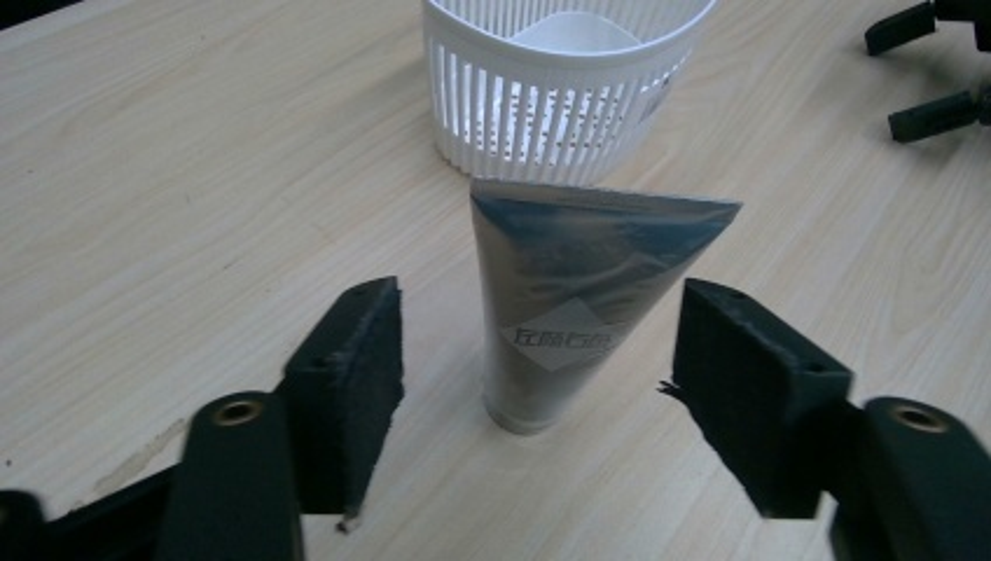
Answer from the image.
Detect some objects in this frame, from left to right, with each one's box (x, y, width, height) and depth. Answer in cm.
white plastic basket: [423, 0, 295, 185], 22.0 cm
gray squeeze tube: [470, 180, 271, 255], 13.0 cm

